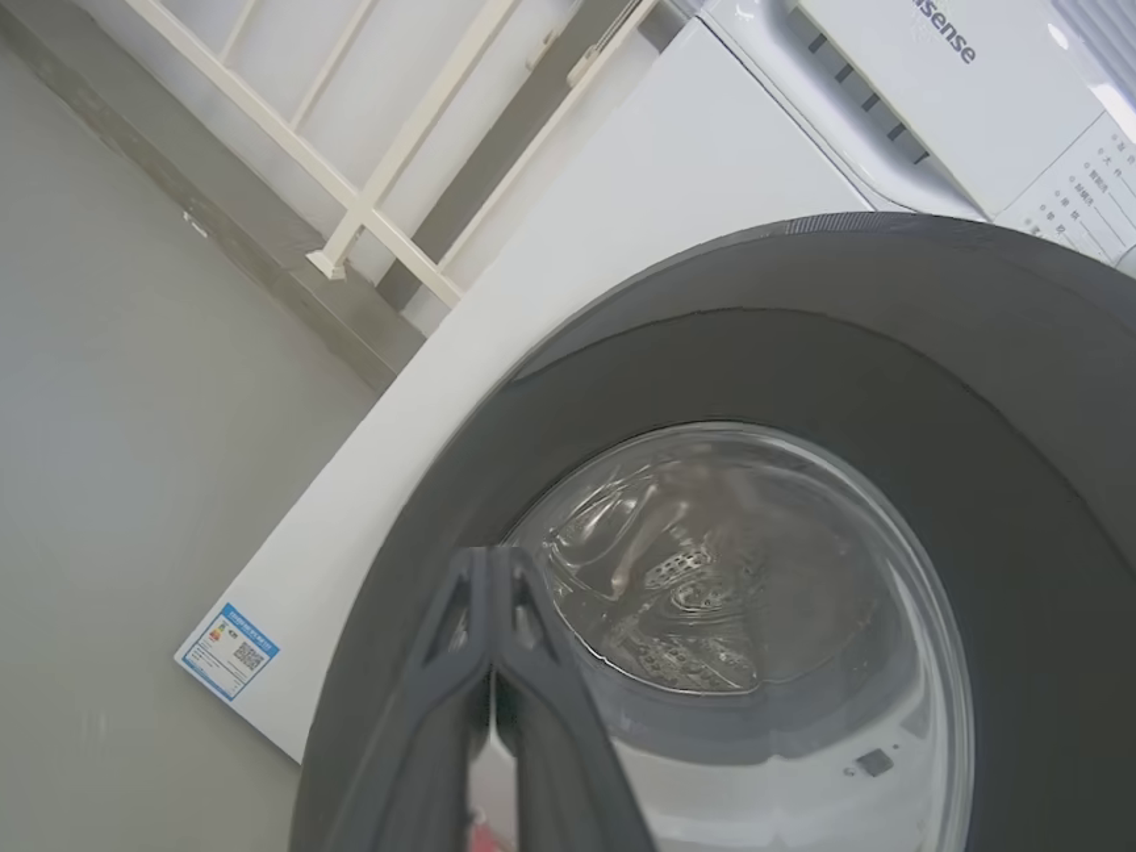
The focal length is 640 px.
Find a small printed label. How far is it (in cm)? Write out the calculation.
Pixel: (230, 652)
Edges: (203, 630), (253, 676)
Apparent span = sqrt((253 - 203)**2 + (676 - 630)**2) = 68 px
True span ~ 6.6 cm
Distance from the camera = focal length * true span / apparent span = 640 * 6.6 / 68 = 62.1 cm
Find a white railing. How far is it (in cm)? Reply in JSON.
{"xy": [359, 199], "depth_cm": 124.0}
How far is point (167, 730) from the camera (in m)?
0.61
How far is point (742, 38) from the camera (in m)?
0.37
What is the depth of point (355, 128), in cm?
124.1
